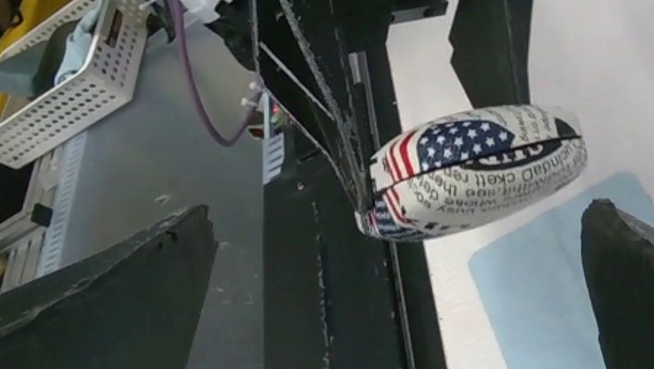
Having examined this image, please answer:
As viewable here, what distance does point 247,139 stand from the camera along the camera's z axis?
0.689 m

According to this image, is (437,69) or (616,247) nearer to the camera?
(616,247)

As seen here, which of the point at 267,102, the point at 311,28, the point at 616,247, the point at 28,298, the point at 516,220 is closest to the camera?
the point at 28,298

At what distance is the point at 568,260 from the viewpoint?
0.406 m

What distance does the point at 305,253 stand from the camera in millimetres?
559

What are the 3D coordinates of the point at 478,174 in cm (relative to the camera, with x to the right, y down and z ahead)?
(4.0, -0.3, 16.3)

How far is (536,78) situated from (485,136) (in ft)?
1.172

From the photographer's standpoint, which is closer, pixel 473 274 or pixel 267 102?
pixel 473 274

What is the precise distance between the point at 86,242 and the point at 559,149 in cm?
72.4

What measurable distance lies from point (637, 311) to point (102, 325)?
0.090 metres

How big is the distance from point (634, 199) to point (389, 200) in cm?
27.8

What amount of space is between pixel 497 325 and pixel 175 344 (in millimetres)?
331

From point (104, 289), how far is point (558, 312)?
355 millimetres

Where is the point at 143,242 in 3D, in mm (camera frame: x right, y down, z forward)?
(-32, 10, 115)

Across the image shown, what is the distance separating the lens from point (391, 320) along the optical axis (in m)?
0.476

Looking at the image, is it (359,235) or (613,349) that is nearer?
(613,349)

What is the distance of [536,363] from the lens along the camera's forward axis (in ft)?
1.285

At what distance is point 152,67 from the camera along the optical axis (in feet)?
2.956

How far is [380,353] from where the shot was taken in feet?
1.543

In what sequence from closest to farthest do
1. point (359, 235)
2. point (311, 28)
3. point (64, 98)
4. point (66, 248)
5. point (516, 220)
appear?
1. point (311, 28)
2. point (516, 220)
3. point (359, 235)
4. point (66, 248)
5. point (64, 98)

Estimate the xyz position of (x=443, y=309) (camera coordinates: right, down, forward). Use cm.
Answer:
(8.3, 9.0, 44.9)

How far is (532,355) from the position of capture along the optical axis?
396mm

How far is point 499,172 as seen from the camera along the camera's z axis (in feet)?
0.534
